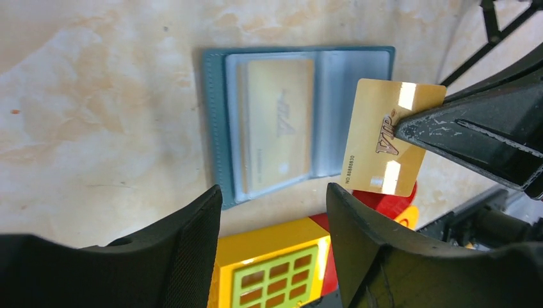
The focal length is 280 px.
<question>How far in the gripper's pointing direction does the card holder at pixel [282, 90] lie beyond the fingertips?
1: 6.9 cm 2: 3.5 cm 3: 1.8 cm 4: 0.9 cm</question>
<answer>1</answer>
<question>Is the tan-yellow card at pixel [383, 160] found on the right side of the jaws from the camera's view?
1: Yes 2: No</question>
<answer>1</answer>
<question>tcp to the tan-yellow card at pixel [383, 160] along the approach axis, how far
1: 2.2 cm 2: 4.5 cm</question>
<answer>2</answer>
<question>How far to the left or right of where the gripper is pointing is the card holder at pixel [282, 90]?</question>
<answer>right: 0.4 cm</answer>
